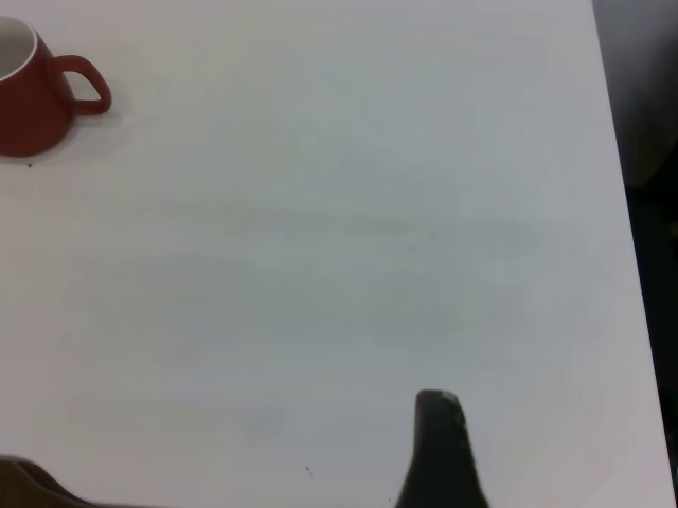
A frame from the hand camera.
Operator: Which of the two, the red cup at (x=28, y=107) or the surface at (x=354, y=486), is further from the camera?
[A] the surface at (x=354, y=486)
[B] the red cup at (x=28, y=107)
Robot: B
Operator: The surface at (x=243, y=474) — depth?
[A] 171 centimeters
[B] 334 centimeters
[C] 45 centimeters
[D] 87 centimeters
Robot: C
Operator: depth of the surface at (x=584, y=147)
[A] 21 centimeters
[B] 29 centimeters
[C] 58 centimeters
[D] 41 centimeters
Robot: C
